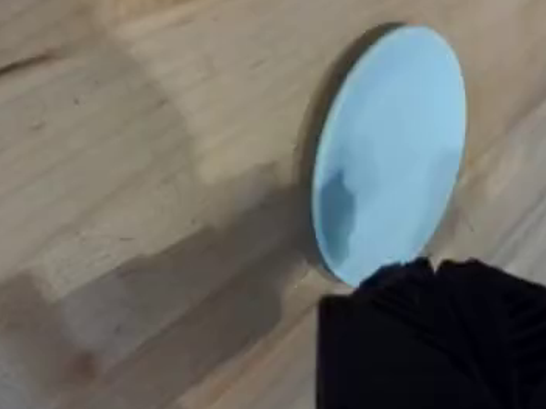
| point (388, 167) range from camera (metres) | 0.248 |
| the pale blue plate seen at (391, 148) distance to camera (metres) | 0.246 |
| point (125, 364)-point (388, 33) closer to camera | point (125, 364) |
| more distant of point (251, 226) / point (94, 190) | point (251, 226) |
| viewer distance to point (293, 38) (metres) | 0.193 |
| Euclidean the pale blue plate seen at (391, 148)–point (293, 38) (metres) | 0.076 |
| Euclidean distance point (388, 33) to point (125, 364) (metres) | 0.152 |
